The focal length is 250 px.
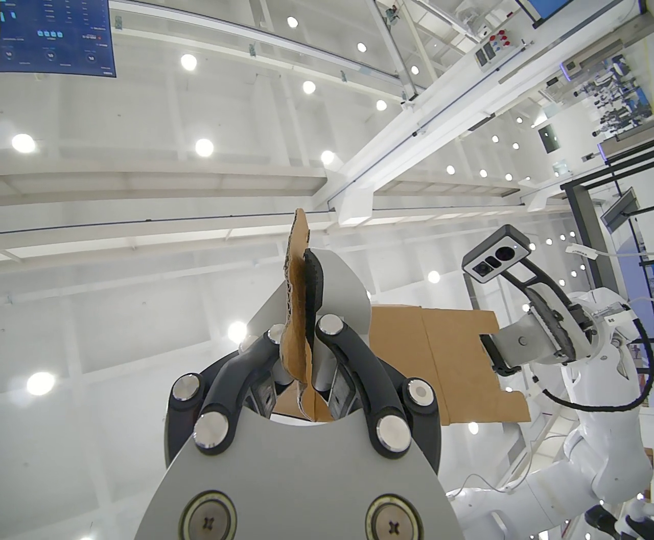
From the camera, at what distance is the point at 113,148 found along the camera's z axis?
289.6 cm

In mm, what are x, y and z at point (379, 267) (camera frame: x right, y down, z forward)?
(1289, 45, 4423)

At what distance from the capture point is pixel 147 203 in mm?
3294

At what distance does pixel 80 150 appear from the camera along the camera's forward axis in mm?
2754

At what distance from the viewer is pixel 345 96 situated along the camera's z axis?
4251 mm

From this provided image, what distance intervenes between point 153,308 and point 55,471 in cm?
227.0

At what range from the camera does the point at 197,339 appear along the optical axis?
365.0 cm

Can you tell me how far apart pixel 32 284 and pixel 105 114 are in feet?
7.43

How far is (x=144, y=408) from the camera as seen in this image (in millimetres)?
3284

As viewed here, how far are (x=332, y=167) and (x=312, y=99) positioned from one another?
121.0 cm

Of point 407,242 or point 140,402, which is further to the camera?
point 407,242

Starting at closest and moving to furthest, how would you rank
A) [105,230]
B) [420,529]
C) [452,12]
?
[420,529]
[105,230]
[452,12]

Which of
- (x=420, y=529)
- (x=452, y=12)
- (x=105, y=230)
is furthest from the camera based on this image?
(x=452, y=12)

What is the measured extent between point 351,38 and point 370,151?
2216mm

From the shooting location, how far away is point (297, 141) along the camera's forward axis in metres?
4.01

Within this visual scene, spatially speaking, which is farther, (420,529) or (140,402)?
(140,402)

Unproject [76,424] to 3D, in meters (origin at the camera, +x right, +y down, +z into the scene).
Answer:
(-2.875, 2.006, 2.980)

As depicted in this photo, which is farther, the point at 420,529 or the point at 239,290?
the point at 239,290

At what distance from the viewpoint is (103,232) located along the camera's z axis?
2806mm

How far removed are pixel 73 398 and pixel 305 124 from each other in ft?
16.83

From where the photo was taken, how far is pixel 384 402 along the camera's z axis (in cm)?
6.3

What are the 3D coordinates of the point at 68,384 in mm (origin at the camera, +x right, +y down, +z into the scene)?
(-2984, 1504, 3016)

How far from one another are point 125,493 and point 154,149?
14.650ft
